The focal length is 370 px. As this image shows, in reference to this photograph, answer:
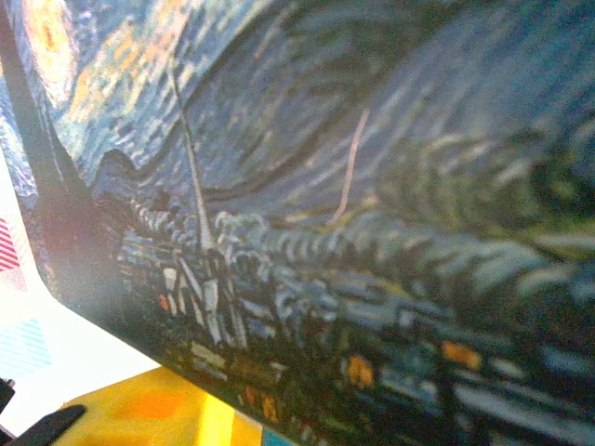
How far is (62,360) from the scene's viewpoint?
514 millimetres

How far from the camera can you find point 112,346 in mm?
329

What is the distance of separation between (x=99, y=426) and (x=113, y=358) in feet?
1.067

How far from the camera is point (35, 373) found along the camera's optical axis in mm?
595

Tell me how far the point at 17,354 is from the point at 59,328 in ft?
0.617

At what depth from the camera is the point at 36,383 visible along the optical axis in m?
0.594

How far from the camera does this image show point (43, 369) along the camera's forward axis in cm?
60.2

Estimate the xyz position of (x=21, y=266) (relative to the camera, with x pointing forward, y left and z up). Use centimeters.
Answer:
(57.5, 43.1, -6.7)

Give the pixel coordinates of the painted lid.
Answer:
(372, 186)

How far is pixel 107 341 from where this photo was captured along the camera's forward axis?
1.110 feet

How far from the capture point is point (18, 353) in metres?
0.583

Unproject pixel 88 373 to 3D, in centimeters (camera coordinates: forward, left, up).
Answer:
(42.2, 23.9, -17.5)

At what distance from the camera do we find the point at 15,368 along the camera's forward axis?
578 mm
